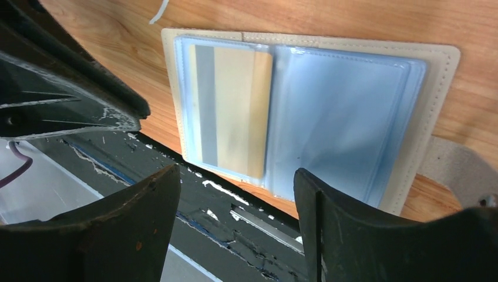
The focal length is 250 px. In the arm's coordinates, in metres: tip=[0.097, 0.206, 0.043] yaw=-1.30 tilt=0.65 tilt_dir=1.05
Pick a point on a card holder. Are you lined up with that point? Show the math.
Card holder: pixel (339, 94)
Where the gripper would land, going straight down: (256, 151)
Error right in the image ≈ 0.049 m
Error up in the image ≈ 0.045 m
Image right, in the arm's axes = (cos(yaw), sin(yaw)) = (cos(-1.30), sin(-1.30)) = (0.267, -0.964)
Image up, in the arm's axes = (-sin(yaw), cos(yaw)) = (0.964, 0.267)
Move = error right · image right + error up · image up = 0.049 · (0.267, -0.964) + 0.045 · (0.964, 0.267) = (0.056, -0.035) m
Goal = tip + move = (0.097, 0.206) + (0.056, -0.035) = (0.153, 0.171) m
Length of the move = √(0.056² + (-0.035)²) = 0.066 m
Lined up (within 0.02 m)? 0.066 ≥ 0.02, so no
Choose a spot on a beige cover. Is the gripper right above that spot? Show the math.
Beige cover: pixel (440, 56)
Where the gripper would land, going straight down: (256, 151)
Error right in the image ≈ 0.088 m
Error up in the image ≈ 0.065 m
Image right, in the arm's axes = (cos(yaw), sin(yaw)) = (cos(-1.30), sin(-1.30)) = (0.267, -0.964)
Image up, in the arm's axes = (-sin(yaw), cos(yaw)) = (0.964, 0.267)
Move = error right · image right + error up · image up = 0.088 · (0.267, -0.964) + 0.065 · (0.964, 0.267) = (0.086, -0.067) m
Goal = tip + move = (0.097, 0.206) + (0.086, -0.067) = (0.183, 0.139) m
Length of the move = √(0.086² + (-0.067)²) = 0.109 m
Lined up (within 0.02 m)? 0.109 ≥ 0.02, so no
